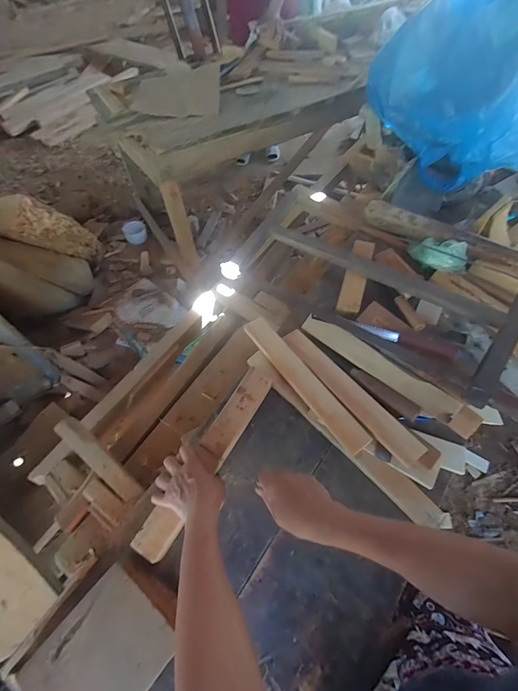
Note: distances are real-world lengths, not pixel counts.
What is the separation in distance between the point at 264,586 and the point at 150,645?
0.174 meters

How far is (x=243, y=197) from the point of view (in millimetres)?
2173

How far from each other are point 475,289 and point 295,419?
499 mm

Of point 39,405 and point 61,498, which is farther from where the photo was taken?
point 39,405

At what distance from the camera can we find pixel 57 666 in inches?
17.36

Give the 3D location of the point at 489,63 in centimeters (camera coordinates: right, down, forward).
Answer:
(51.4, -62.7, 74.9)

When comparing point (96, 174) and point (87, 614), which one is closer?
point (87, 614)

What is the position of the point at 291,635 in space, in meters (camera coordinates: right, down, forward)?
(0.048, 0.431, 0.501)

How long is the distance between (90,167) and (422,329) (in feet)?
8.631

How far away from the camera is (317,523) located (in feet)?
1.407

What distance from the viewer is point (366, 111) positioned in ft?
3.186

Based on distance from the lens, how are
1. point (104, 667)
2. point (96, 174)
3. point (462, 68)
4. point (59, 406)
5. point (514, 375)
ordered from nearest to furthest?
point (104, 667) → point (514, 375) → point (462, 68) → point (59, 406) → point (96, 174)

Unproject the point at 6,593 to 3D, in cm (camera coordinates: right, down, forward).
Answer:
(-63.3, 62.2, 84.5)

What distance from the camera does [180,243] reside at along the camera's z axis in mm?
1565

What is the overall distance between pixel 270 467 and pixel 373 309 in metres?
0.374

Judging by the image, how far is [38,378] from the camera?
1361 mm

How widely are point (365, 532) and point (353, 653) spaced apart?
0.818ft

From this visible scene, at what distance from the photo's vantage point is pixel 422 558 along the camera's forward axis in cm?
35.8

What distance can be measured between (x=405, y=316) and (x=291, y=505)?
0.445m

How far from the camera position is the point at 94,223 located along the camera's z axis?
6.414ft

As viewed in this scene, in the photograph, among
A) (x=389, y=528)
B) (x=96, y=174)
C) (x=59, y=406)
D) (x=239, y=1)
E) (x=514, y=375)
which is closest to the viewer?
(x=389, y=528)

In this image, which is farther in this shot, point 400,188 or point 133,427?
point 400,188

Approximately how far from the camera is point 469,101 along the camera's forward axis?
0.819 m
